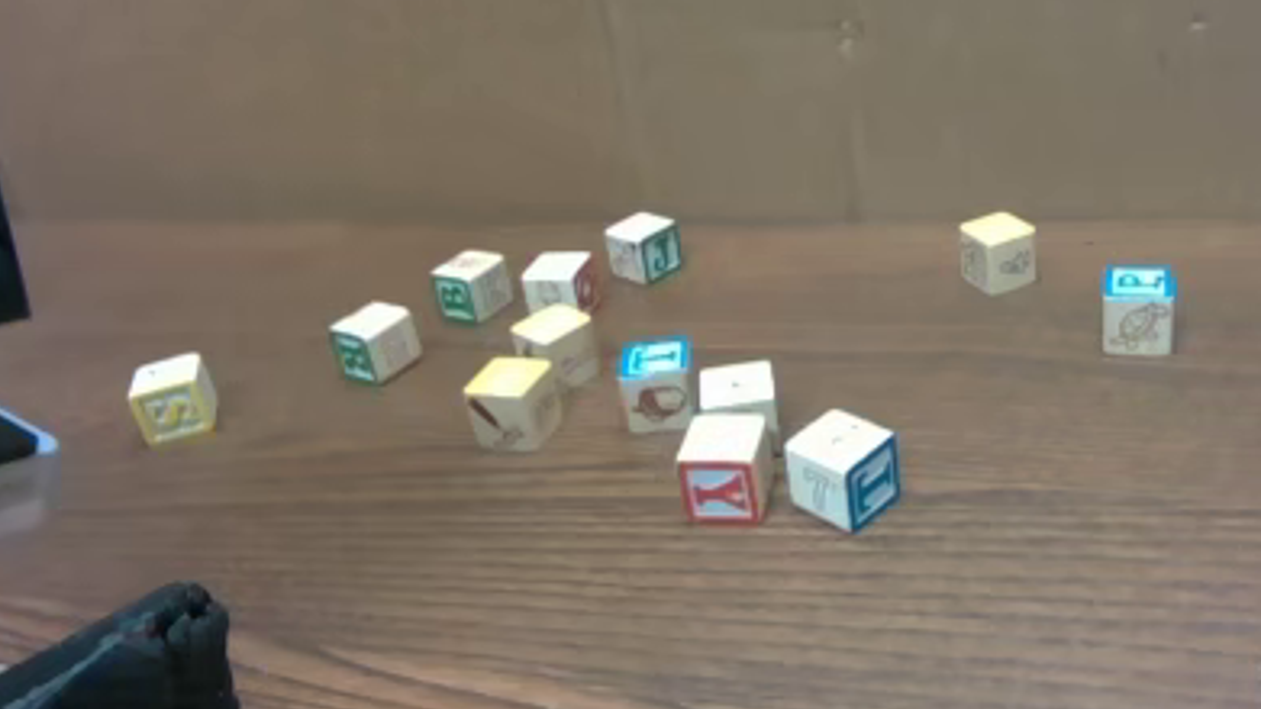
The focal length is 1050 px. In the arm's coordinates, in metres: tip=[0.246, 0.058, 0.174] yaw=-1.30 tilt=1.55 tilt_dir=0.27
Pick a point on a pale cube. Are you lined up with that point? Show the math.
Pale cube: pixel (843, 446)
Going straight down, the gripper lands: below the image
Error right in the image ≈ 0.006 m
Error up in the image ≈ 0.252 m
Image right, in the arm's axes = (cos(yaw), sin(yaw)) = (cos(-1.30), sin(-1.30)) = (0.267, -0.964)
Image up, in the arm's axes = (-sin(yaw), cos(yaw)) = (0.964, 0.267)
Move = error right · image right + error up · image up = 0.006 · (0.267, -0.964) + 0.252 · (0.964, 0.267) = (0.245, 0.062) m
Target = tip + move = (0.246, 0.058) + (0.245, 0.062) = (0.491, 0.120) m
Length of the move = √(0.245² + 0.062²) = 0.253 m
Lined up (within 0.02 m)? 0.253 ≥ 0.02, so no
